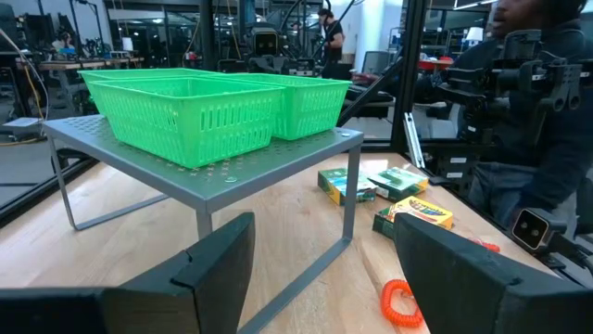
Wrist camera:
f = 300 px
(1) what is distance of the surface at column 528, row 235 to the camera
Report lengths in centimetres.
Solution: ~40.0 centimetres
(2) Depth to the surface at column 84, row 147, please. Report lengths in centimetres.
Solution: ~29.0 centimetres
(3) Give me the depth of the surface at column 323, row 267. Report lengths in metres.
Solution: ~0.364 metres
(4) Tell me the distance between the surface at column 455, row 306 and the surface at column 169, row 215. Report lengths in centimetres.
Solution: ~47.0 centimetres
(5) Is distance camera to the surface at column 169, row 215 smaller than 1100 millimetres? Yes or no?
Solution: Yes
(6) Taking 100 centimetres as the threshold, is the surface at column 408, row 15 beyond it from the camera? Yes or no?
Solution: No
